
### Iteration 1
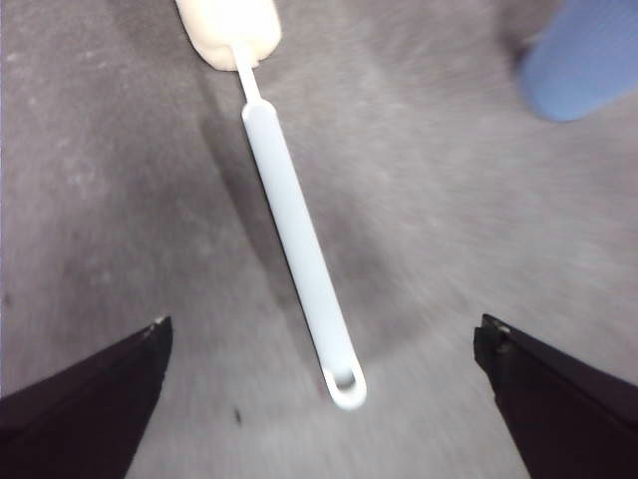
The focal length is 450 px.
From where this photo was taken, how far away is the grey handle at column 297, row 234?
about 23.6 cm
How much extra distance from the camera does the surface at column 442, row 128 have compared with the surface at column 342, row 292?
about 4.6 cm
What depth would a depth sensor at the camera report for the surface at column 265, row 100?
about 27.9 cm
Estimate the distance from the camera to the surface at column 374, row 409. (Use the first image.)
about 23.6 cm

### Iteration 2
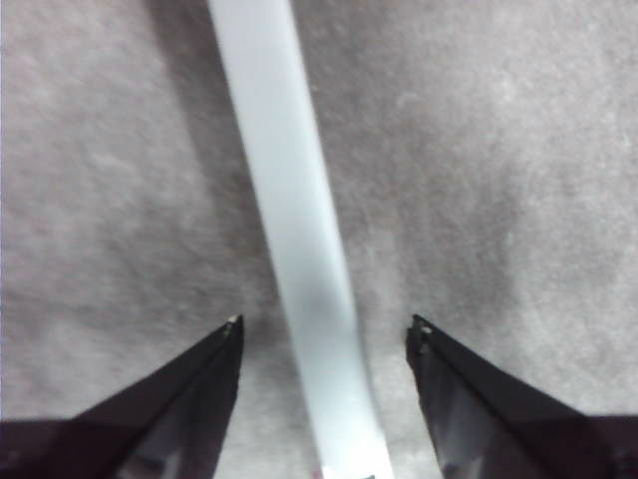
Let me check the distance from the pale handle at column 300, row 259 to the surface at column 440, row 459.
about 5.9 cm
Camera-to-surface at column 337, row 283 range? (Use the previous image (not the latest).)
about 25.2 cm

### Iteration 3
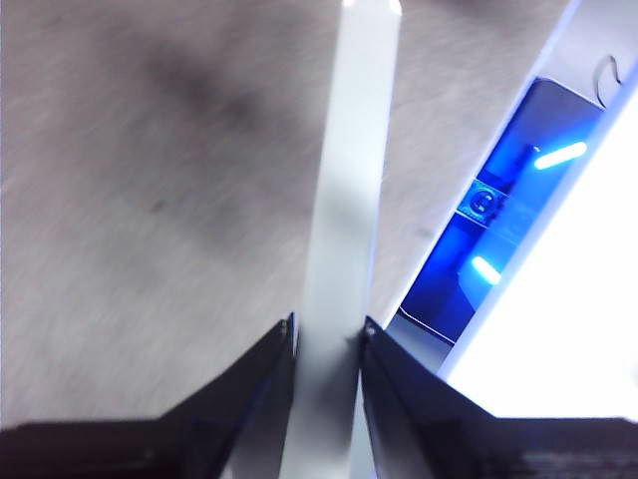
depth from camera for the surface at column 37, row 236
about 28.1 cm
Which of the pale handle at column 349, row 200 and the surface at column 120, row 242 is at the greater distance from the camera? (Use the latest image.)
the surface at column 120, row 242
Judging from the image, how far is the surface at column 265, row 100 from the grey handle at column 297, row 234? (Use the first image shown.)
about 9.6 cm

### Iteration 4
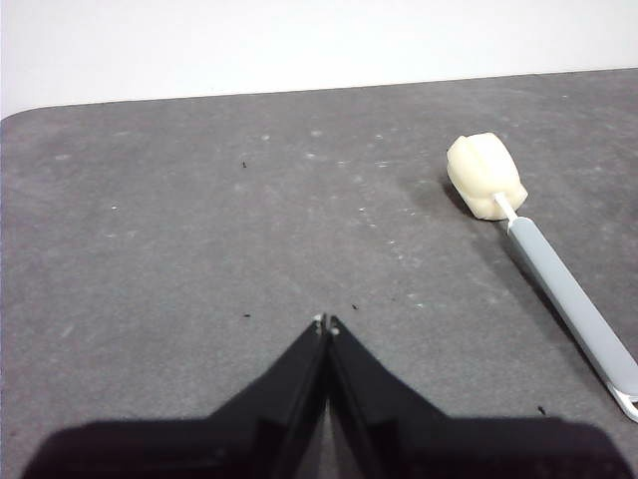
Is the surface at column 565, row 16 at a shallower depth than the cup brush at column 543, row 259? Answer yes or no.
no
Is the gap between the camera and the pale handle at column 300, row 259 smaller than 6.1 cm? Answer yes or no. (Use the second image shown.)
no
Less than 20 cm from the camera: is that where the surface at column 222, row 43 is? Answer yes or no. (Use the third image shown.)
no
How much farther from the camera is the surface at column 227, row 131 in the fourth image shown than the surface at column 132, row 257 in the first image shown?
35.2 cm
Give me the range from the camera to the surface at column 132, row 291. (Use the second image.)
about 13.4 cm
